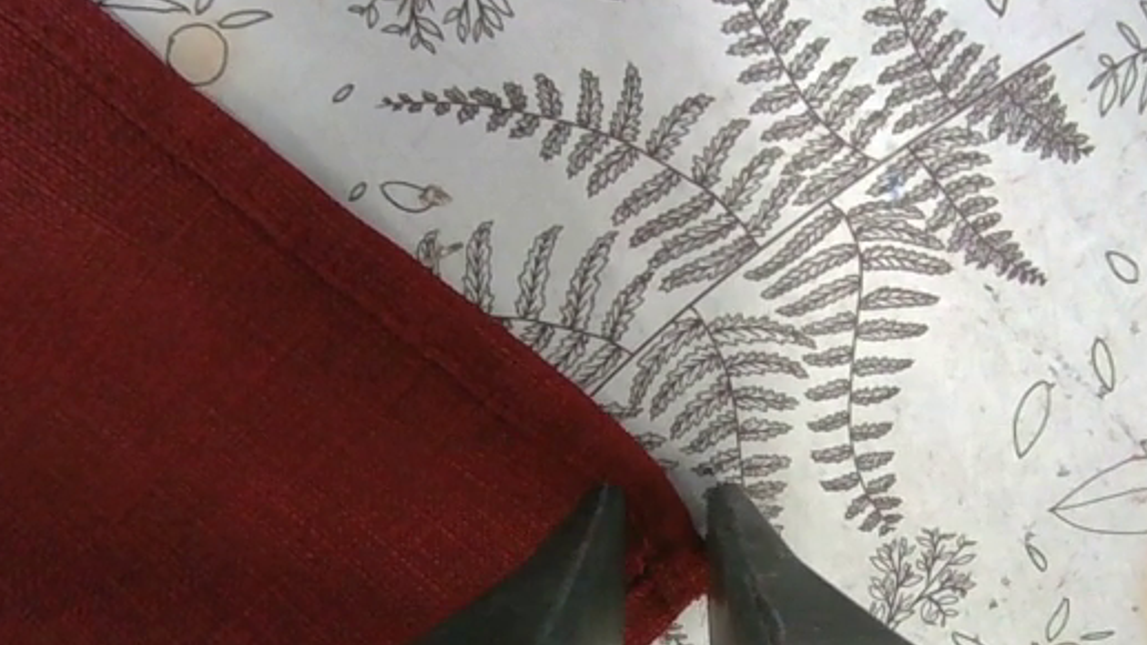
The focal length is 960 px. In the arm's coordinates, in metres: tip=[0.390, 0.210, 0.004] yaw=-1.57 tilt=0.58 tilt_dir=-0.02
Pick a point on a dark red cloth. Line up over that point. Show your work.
Dark red cloth: pixel (134, 428)
Going straight down, the gripper lands at: (665, 506)
Gap right in the picture: about -0.078 m
Gap up in the picture: about 0.015 m
Picture right, in the arm's axes = (cos(yaw), sin(yaw)) = (cos(-1.57), sin(-1.57)) = (0.001, -1.000)
Picture up, in the arm's axes = (-sin(yaw), cos(yaw)) = (1.000, 0.001)
Move = gap right * picture right + gap up * picture up = -0.078 * (0.001, -1.000) + 0.015 * (1.000, 0.001) = (0.015, 0.078) m
Target = tip + move = (0.390, 0.210) + (0.015, 0.078) = (0.405, 0.288) m
Distance to move = sqrt(0.015^2 + 0.078^2) = 0.079 m
Already lined up (within 0.02 m)? 0.079 >= 0.02, so no
